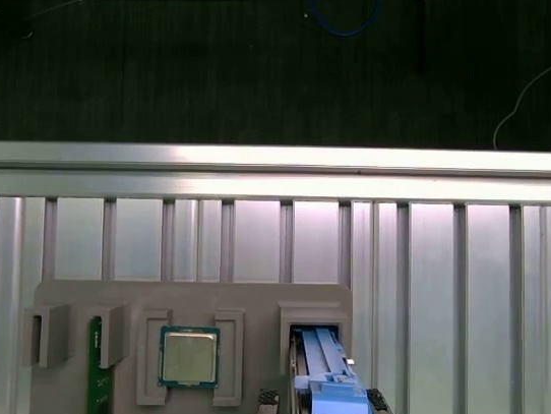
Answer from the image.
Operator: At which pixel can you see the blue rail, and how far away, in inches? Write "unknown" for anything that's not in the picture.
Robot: (327, 390), 5.4 inches
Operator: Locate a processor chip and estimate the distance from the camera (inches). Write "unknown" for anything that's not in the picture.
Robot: (189, 355), 9.8 inches
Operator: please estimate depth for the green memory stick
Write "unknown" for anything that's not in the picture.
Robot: 9.4 inches
